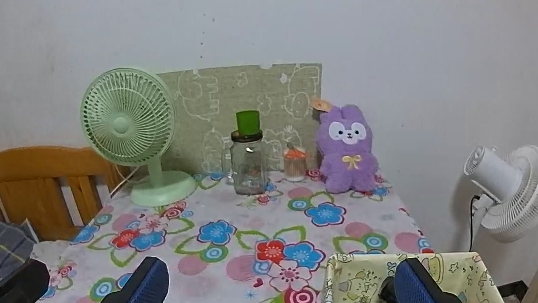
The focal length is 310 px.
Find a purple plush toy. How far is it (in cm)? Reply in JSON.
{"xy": [350, 165], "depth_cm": 68.2}
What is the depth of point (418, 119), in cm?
78.1
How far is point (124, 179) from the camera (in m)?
0.811
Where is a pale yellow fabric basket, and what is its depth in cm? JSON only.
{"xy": [353, 279], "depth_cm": 34.9}
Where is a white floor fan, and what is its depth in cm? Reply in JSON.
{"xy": [518, 185], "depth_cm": 63.5}
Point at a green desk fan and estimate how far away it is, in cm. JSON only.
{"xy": [127, 118], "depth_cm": 54.2}
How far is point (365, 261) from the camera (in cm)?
33.8
